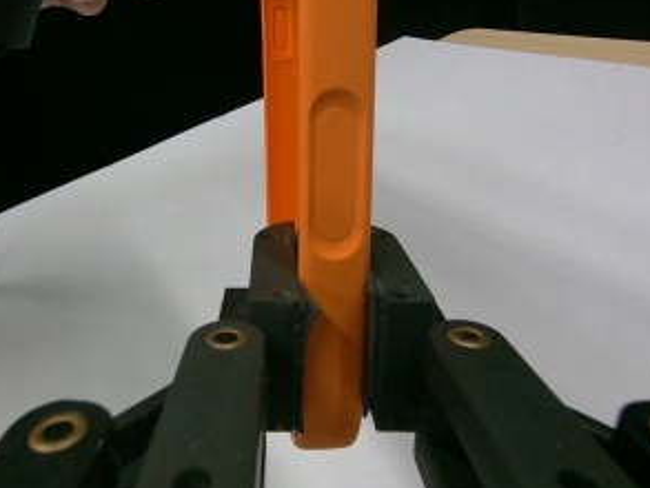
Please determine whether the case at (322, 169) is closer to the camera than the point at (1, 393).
Yes

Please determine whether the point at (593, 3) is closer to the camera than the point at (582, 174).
No

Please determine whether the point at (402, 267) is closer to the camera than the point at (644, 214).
Yes

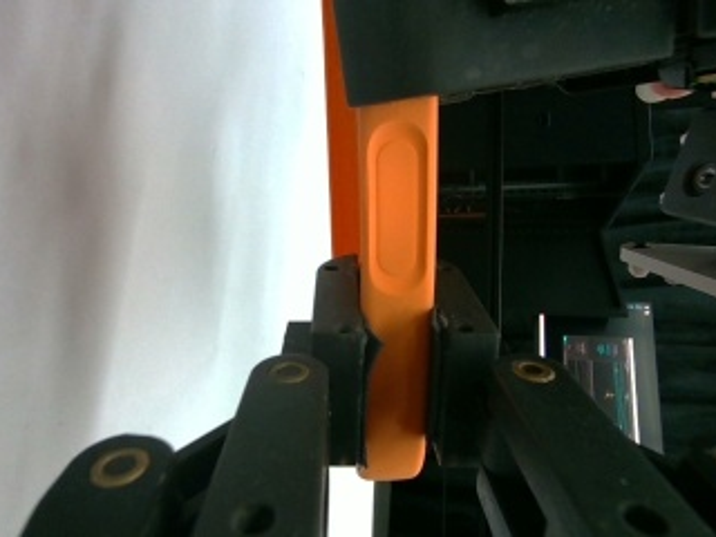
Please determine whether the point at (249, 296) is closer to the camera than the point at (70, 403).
No

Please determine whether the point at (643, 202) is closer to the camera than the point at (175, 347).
No

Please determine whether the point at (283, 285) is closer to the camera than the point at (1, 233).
No

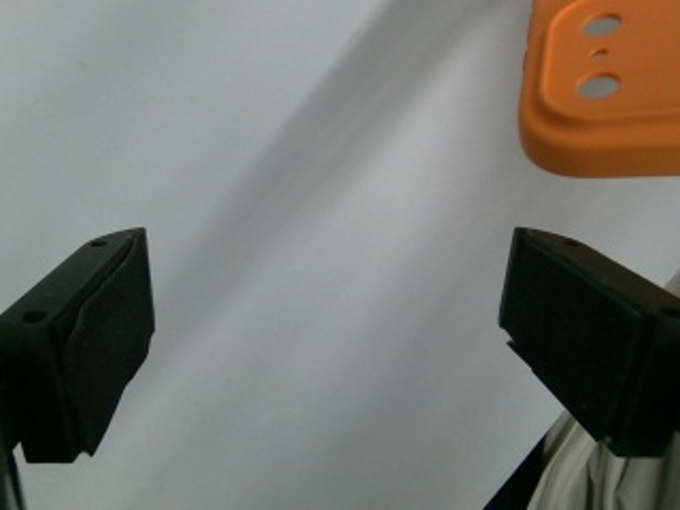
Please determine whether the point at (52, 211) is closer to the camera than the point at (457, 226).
Yes

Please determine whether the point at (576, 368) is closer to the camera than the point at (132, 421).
Yes

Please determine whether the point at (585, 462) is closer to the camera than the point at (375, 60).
No

